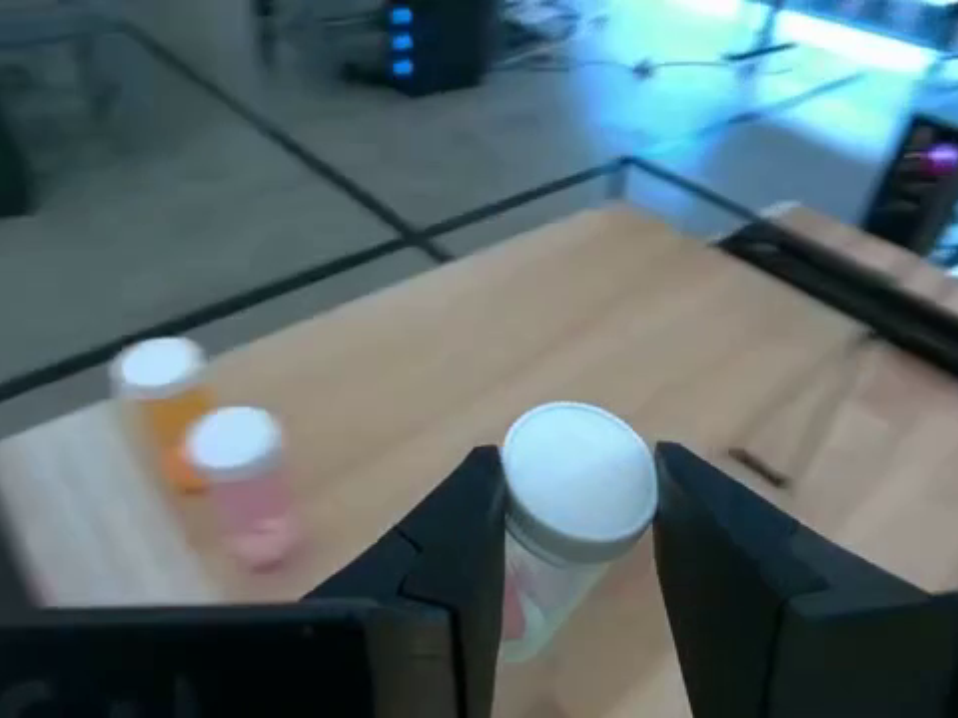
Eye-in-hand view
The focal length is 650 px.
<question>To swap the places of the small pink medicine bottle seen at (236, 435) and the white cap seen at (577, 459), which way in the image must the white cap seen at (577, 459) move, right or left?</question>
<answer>Left</answer>
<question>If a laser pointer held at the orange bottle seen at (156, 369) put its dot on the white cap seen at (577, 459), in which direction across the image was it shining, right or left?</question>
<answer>Right</answer>
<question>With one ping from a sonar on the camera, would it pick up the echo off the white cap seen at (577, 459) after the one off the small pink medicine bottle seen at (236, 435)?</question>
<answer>No</answer>
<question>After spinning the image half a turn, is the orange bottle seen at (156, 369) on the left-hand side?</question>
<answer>No</answer>
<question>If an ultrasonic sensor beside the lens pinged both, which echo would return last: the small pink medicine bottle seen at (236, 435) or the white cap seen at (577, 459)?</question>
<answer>The small pink medicine bottle</answer>
